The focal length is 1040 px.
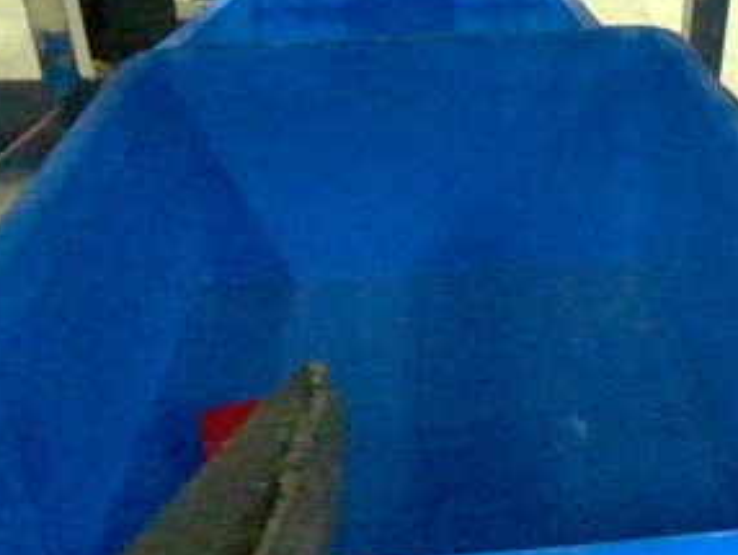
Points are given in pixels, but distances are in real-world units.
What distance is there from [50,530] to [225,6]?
1.981 feet

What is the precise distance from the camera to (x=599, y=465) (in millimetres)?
522

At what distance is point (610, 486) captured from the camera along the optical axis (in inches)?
20.01

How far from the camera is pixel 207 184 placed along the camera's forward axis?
0.653m

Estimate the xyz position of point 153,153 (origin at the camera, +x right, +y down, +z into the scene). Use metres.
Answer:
(-0.118, -0.069, 0.590)

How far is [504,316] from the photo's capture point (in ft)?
2.097

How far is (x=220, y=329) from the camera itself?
2.115 feet

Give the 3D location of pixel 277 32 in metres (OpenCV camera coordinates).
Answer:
(-0.091, -0.244, 1.034)

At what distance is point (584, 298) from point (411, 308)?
108 mm

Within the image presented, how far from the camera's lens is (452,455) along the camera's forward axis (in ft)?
1.771

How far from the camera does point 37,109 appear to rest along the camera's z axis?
1.100 m

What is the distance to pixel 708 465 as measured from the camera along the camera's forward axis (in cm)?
51.0

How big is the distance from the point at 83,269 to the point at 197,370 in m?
0.148

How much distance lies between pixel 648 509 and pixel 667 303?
6.33 inches

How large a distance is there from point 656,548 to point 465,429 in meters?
0.321

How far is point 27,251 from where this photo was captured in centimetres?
42.1

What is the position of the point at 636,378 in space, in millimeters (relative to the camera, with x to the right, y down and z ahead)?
(149, 57, 576)
